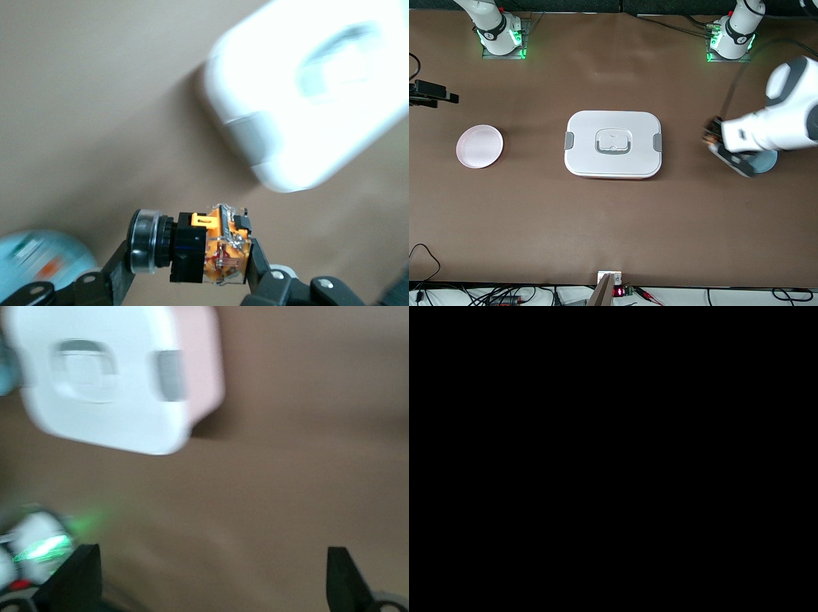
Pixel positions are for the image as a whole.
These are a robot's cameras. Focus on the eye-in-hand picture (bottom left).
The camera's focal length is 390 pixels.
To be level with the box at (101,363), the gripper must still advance 0.394 m.
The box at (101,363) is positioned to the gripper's left.
